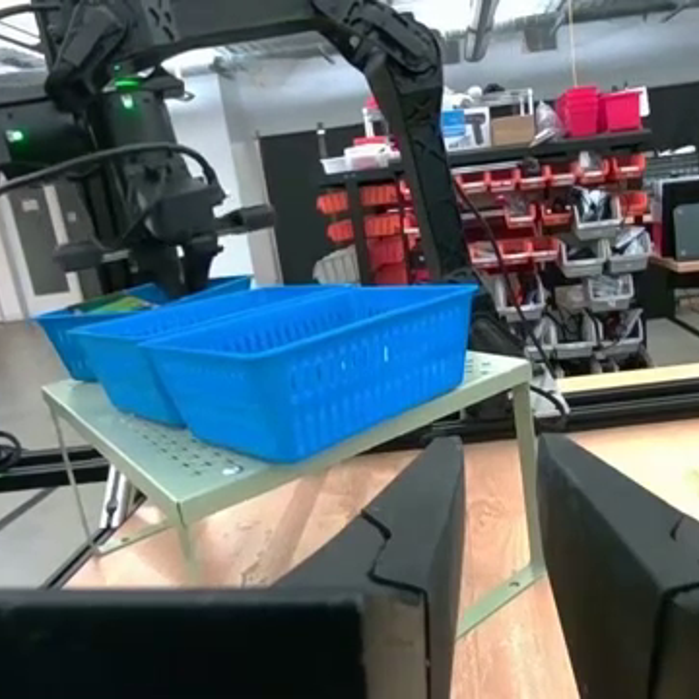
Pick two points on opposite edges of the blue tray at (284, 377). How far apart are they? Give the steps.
Actual size ~ 15.3 cm
Edges: (181, 411), (467, 336)
Size in the image = sqrt((467 - 181)**2 + (411 - 336)**2) = 296 px
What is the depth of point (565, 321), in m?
2.288
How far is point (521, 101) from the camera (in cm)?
224.4
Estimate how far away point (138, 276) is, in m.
0.532
